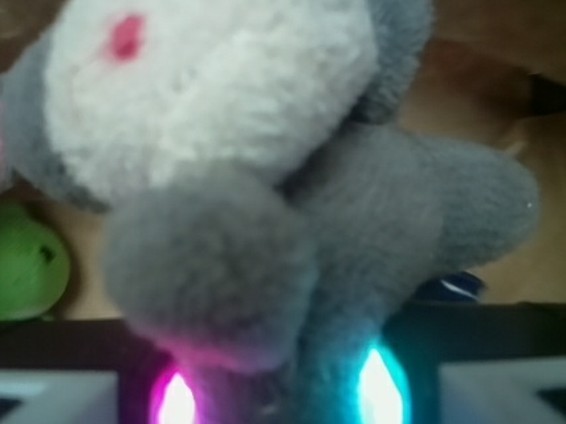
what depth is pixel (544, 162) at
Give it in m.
I'd estimate 0.164 metres.
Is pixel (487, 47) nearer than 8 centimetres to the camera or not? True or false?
False.
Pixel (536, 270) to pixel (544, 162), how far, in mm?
It comes to 41 millimetres.
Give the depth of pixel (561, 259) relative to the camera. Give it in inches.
Estimated at 6.3 inches.
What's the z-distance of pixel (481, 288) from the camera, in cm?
The camera is 16.0 centimetres from pixel (481, 288).
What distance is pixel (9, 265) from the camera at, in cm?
The depth is 12.9 centimetres.
